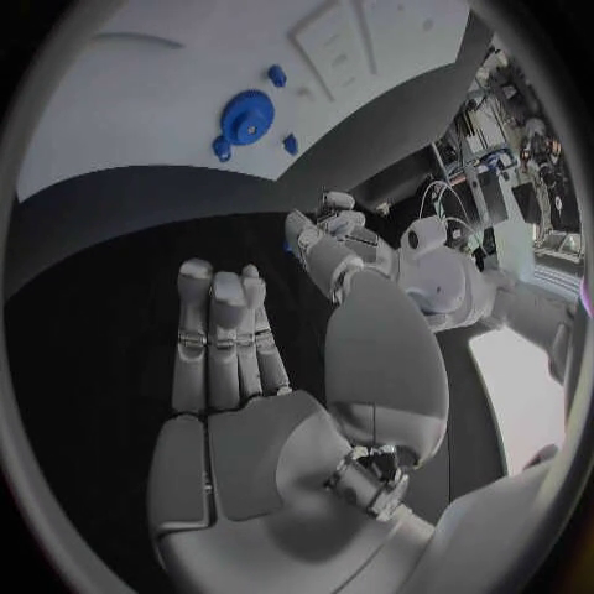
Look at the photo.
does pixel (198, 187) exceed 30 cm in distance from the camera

no

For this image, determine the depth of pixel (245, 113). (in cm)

about 12.7 cm

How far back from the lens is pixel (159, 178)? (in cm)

about 15.2 cm

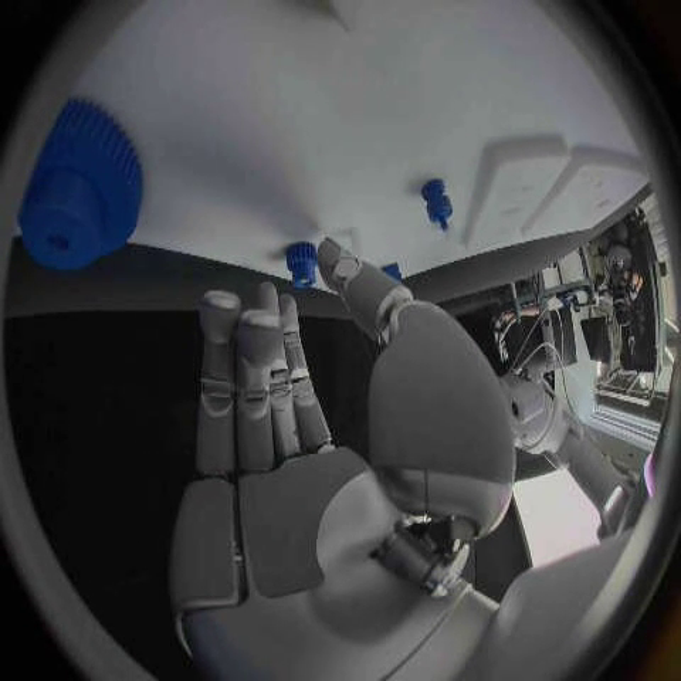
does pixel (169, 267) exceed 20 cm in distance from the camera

no

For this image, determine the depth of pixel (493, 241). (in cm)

about 15.4 cm

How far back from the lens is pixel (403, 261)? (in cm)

about 18.9 cm

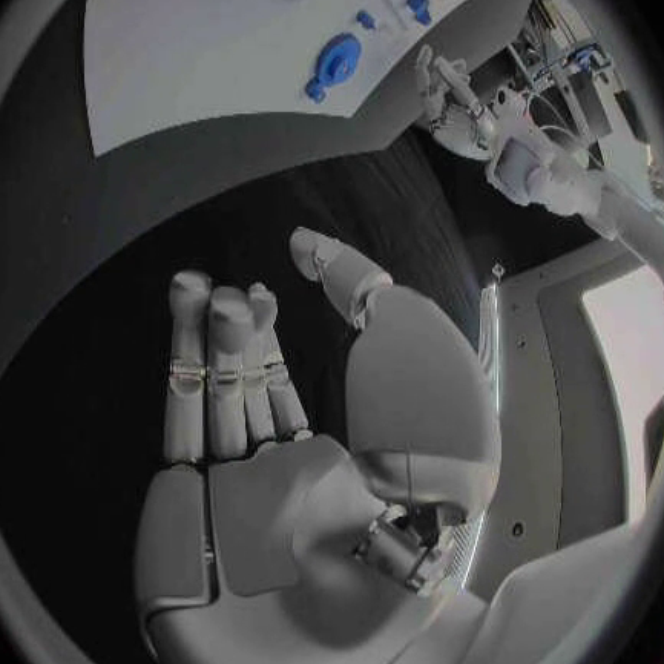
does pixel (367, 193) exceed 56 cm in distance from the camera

yes

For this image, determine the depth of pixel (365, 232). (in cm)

about 107.4 cm

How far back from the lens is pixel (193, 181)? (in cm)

about 19.5 cm

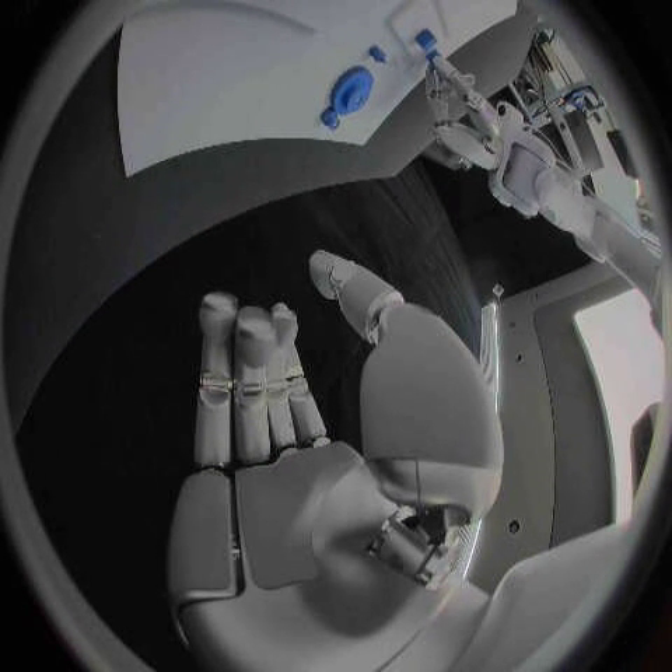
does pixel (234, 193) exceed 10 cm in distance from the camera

yes

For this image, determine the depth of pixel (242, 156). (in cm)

about 17.5 cm

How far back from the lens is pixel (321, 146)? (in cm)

about 25.8 cm

